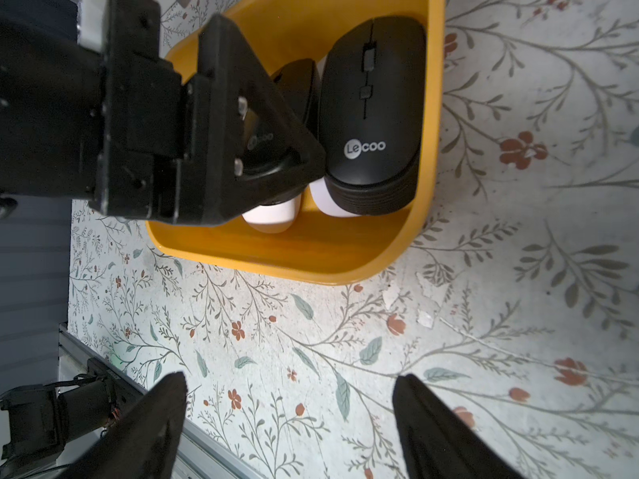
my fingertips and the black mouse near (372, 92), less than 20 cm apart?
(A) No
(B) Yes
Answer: (B)
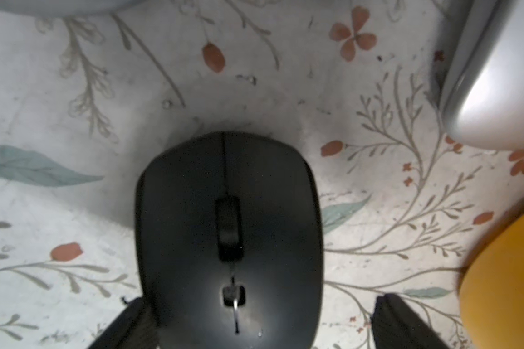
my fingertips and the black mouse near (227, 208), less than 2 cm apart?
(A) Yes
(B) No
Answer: (B)
